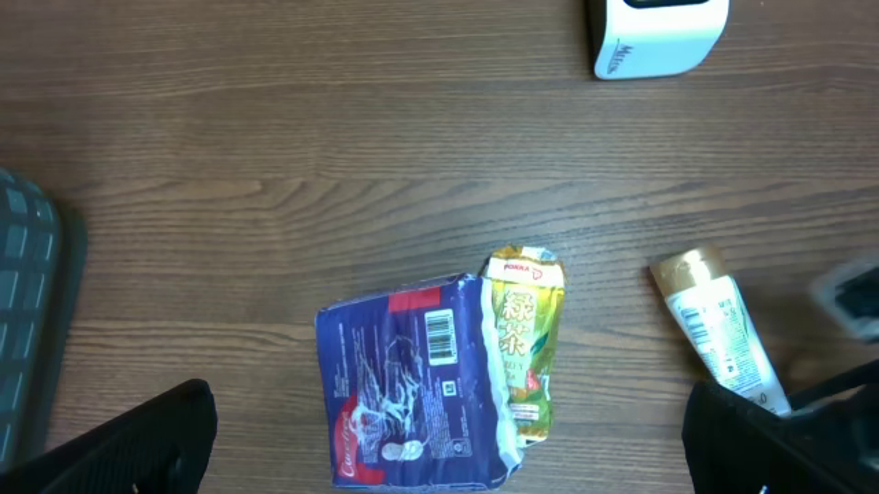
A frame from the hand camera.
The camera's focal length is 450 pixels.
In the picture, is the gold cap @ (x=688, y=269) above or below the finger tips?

above

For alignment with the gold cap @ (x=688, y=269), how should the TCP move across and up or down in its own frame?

right: 17.7 centimeters, down: 8.1 centimeters

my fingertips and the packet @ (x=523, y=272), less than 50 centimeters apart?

yep

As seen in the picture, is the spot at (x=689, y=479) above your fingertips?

nope

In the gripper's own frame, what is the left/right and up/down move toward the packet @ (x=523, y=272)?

right: 6.0 centimeters, down: 8.7 centimeters

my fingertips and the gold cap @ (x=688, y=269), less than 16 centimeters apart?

nope

